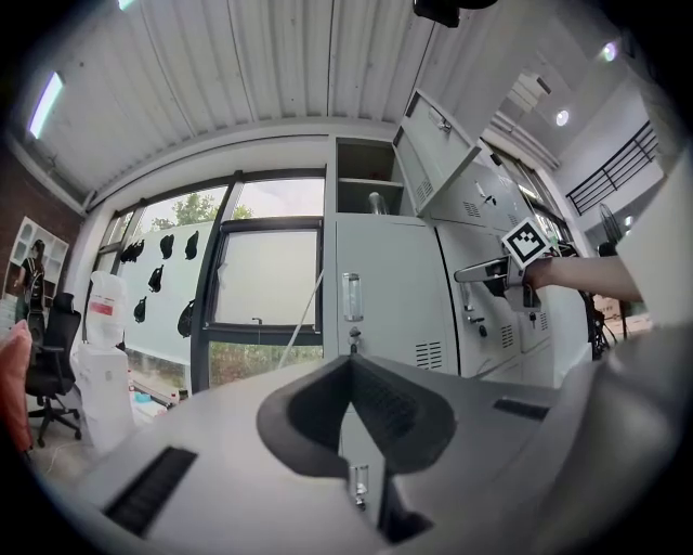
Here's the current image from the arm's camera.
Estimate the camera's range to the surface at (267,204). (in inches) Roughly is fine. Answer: Its depth is about 53 inches.
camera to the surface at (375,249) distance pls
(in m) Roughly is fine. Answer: 0.40 meters or so.
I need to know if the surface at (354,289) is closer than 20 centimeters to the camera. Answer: No
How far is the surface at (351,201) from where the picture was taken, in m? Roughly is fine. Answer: Depth: 0.61 meters.
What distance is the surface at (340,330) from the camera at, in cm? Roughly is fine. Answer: It's about 33 centimeters away.
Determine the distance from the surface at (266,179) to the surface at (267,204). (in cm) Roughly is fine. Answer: They're about 34 centimeters apart.
